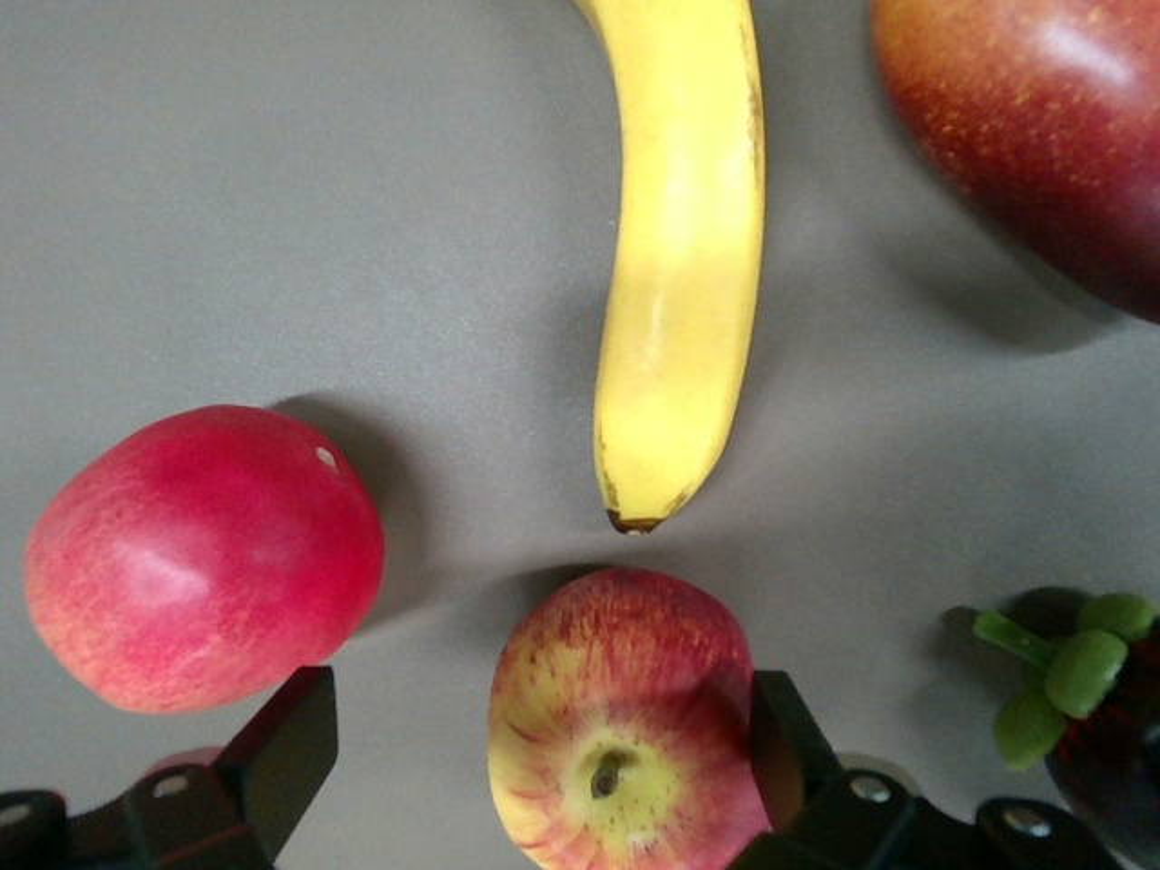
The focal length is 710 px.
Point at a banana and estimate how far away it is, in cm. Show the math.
Position in the image: (682, 55)
Edge pixels: (613, 266), (760, 260)
Size in pixels = √((760 − 613)² + (266 − 260)²) = 147 px
Actual size ≈ 3.4 cm
Distance = focal length × actual size / size in pixels = 710 × 3.4 / 147 = 16.4 cm
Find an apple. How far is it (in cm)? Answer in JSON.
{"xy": [203, 562], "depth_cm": 14.7}
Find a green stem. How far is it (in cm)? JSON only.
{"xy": [997, 629], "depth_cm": 18.7}
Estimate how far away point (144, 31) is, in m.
0.200
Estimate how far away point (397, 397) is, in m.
0.208
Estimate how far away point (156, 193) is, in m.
0.206
